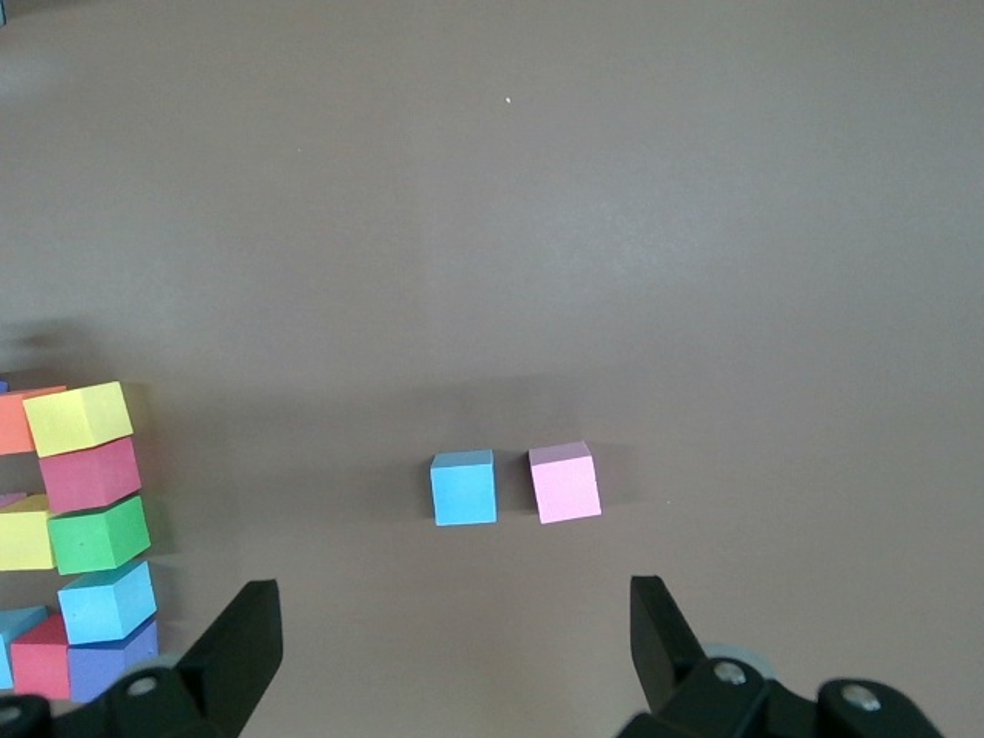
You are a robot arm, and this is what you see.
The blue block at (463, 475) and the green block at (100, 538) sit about 14.9 inches from each other.
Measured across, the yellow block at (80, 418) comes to 2.3 inches.
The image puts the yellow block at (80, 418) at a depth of 23.1 inches.
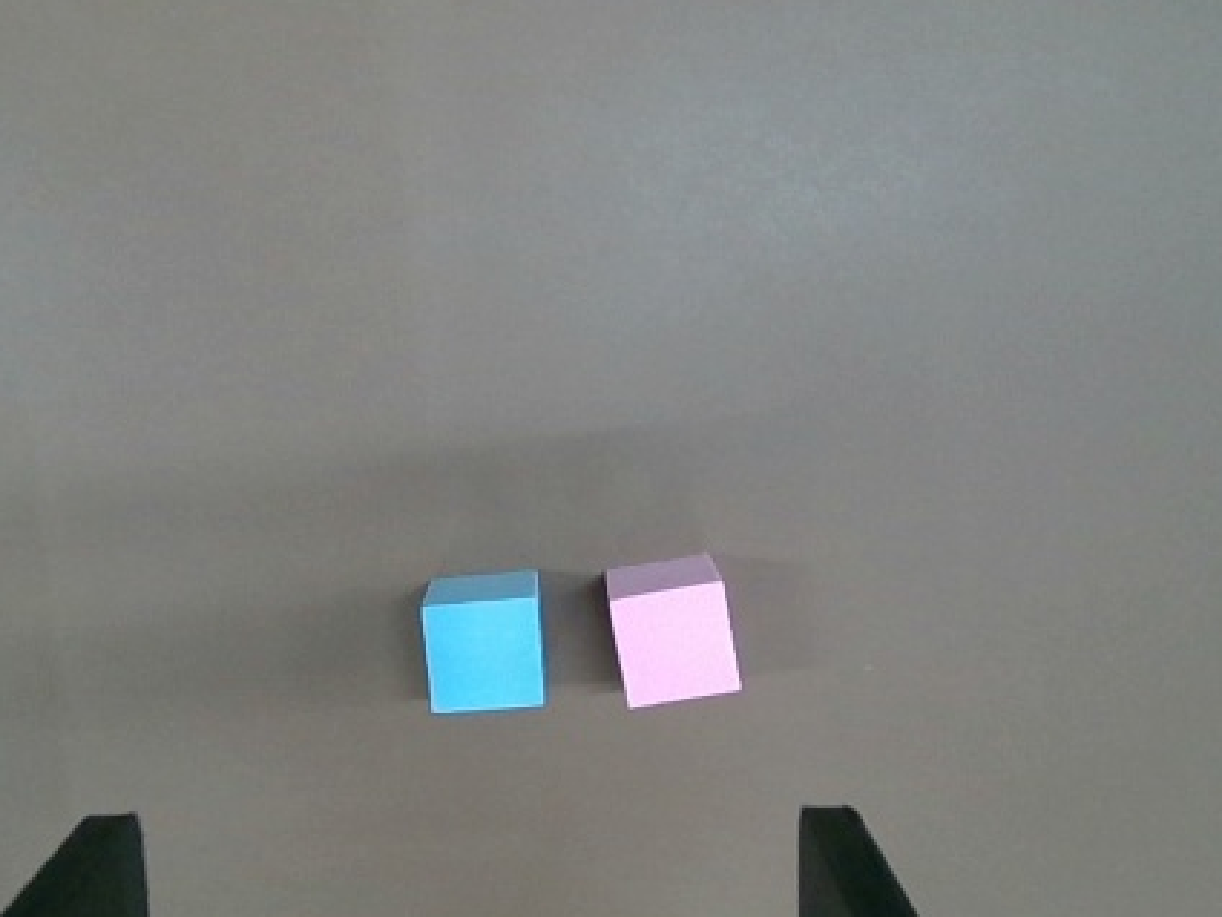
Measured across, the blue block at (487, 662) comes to 2.4 inches.
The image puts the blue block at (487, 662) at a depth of 23.2 inches.
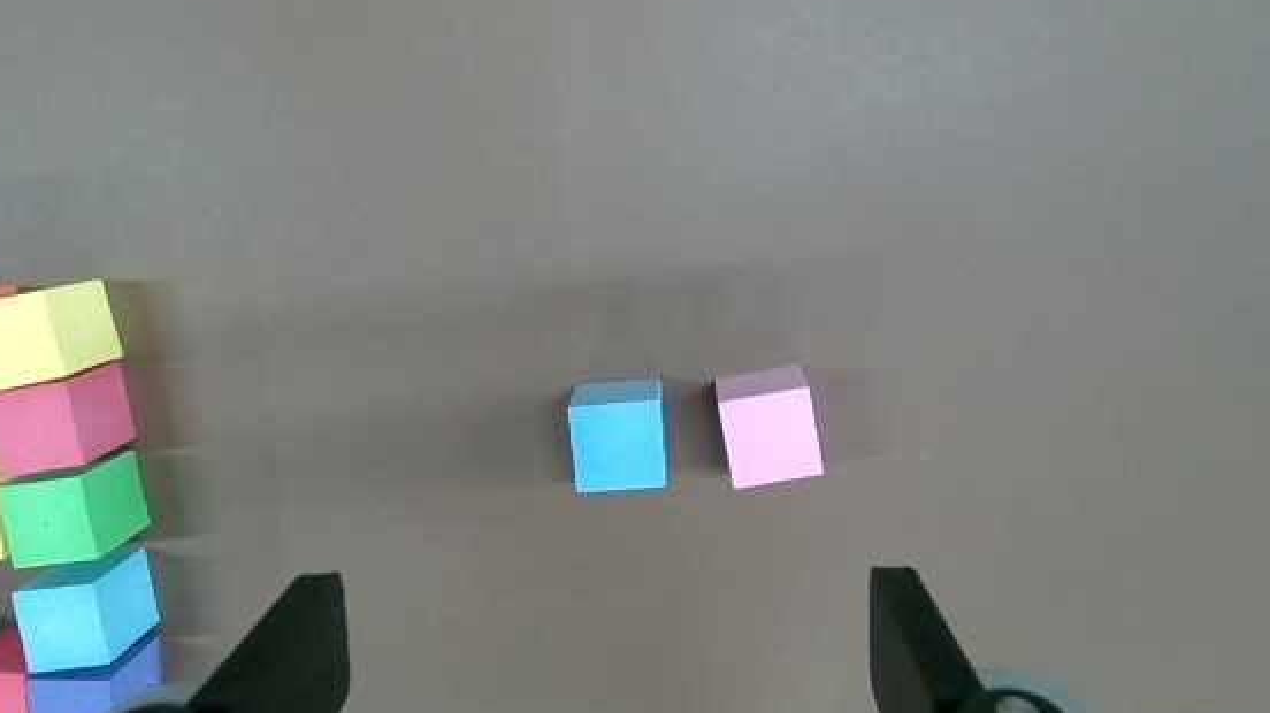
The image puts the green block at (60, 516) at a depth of 23.7 inches.
